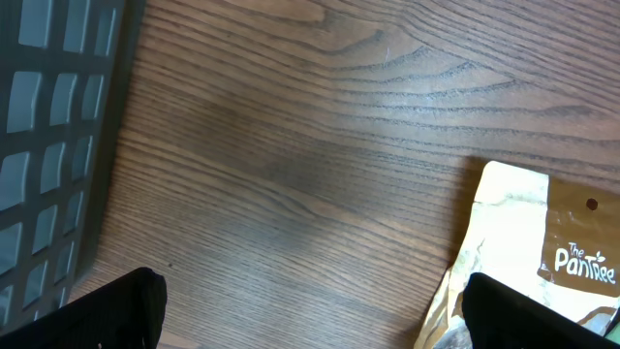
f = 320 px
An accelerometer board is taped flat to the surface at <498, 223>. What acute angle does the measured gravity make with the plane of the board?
79 deg.
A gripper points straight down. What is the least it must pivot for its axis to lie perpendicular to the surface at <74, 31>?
83 deg.
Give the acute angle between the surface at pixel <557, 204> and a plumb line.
53 deg.
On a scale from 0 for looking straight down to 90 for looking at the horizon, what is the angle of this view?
13 deg.
